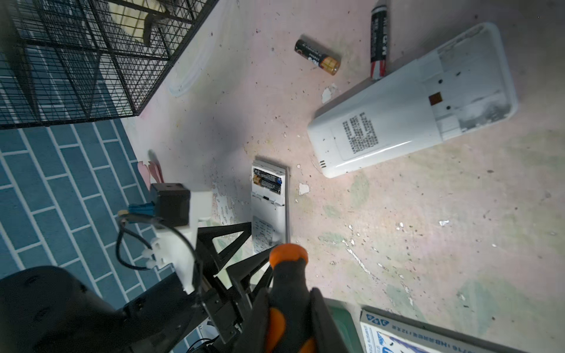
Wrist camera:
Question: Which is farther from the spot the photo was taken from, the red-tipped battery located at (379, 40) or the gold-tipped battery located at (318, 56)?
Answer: the gold-tipped battery

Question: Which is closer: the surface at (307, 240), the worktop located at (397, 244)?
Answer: the worktop located at (397, 244)

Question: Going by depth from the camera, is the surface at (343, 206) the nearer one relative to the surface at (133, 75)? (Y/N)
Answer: Y

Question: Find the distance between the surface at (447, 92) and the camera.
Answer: 121 mm

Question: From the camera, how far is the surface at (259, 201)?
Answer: 269 mm

